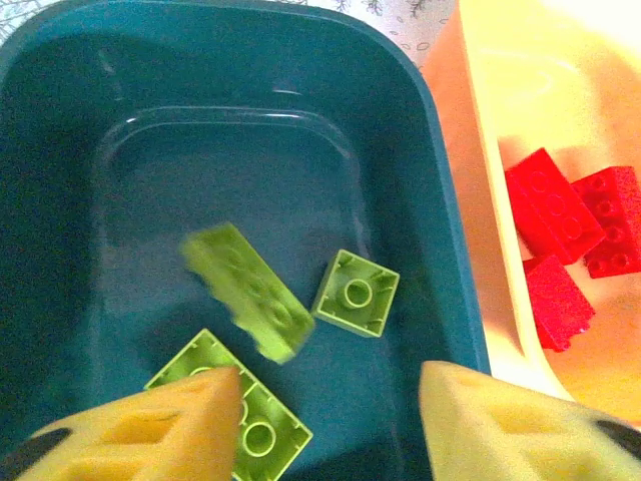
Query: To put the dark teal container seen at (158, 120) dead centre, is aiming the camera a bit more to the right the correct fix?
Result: no
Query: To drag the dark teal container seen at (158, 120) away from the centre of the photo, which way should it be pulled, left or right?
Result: left
